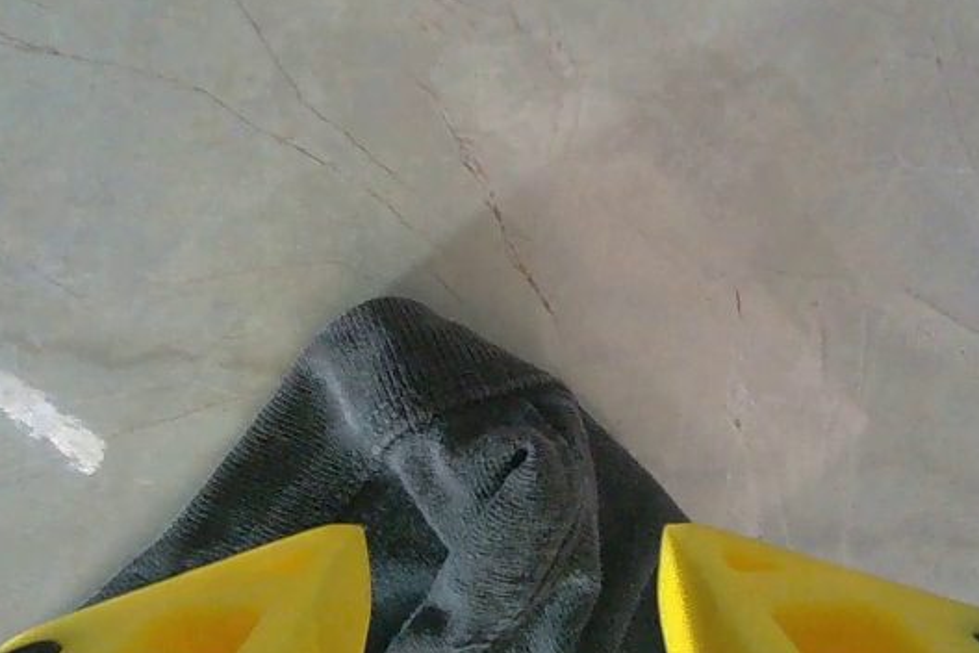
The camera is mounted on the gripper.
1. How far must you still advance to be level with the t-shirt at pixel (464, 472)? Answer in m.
0.024
